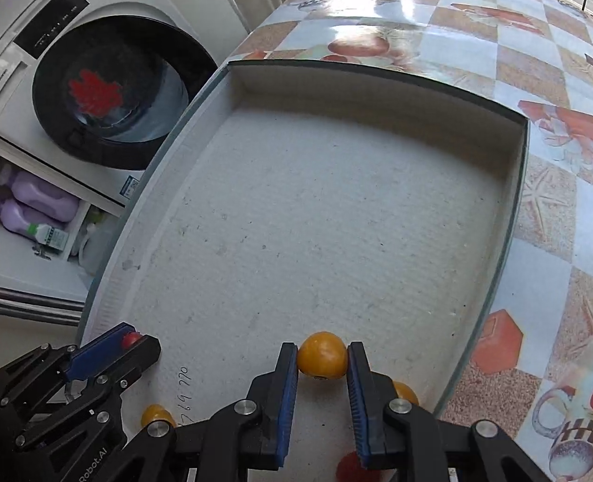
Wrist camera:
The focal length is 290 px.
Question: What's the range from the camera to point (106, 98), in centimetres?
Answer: about 45.4cm

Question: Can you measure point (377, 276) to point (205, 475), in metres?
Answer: about 0.113m

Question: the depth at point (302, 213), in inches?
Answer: about 6.3in

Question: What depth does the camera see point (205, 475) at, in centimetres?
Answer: about 4.5cm

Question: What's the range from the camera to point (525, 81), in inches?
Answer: about 5.7in

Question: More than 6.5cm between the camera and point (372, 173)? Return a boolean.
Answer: true

